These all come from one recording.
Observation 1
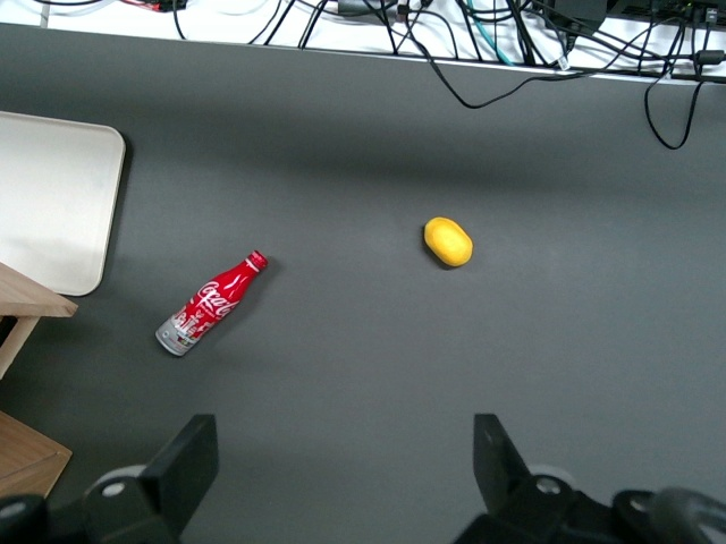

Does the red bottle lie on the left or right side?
Left.
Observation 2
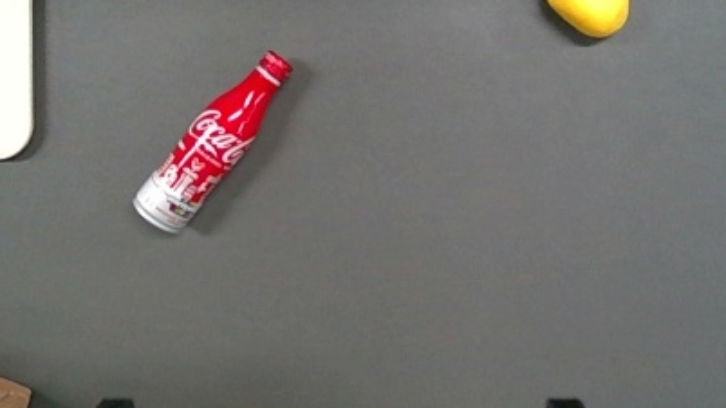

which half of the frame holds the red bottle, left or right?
Left.
